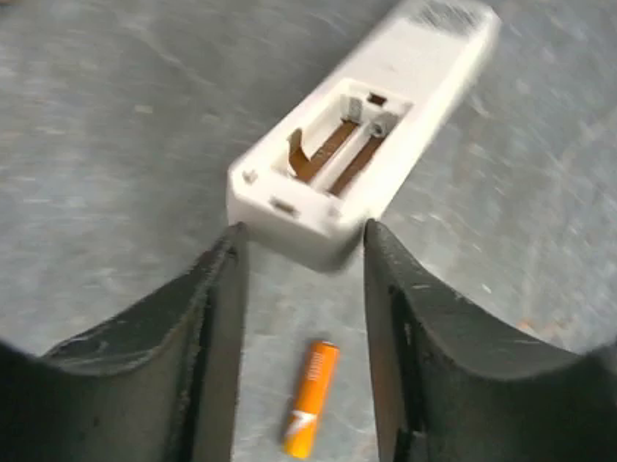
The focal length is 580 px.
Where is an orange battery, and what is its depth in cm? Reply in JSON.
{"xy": [323, 358], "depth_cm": 22.1}
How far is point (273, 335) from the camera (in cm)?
22.7
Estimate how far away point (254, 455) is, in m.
0.219
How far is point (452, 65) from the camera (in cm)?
19.6
